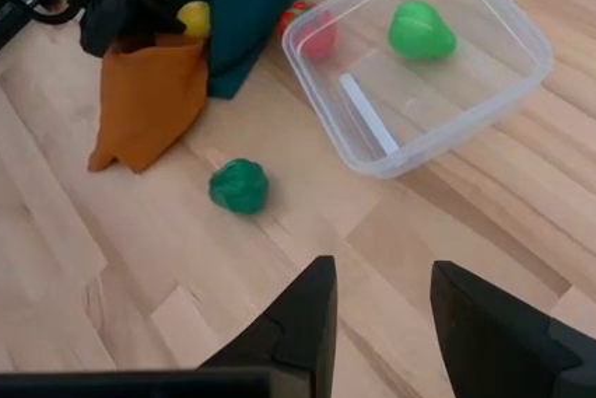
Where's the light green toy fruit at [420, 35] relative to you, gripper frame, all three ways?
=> Right: 2.4 inches; up: 2.1 inches; forward: 12.6 inches
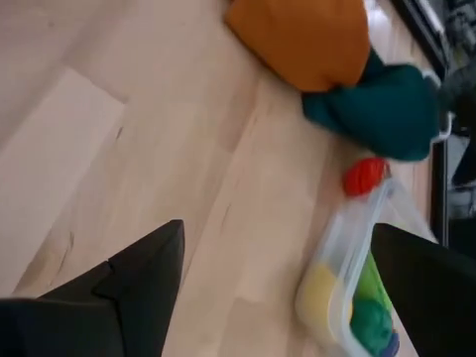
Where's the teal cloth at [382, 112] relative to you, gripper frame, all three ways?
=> Right: 5.4 inches; up: 0.1 inches; forward: 10.5 inches
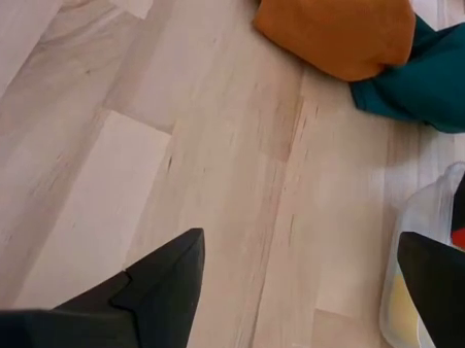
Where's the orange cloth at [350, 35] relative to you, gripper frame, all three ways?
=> Right: 2.3 inches; up: 3.1 inches; forward: 8.8 inches
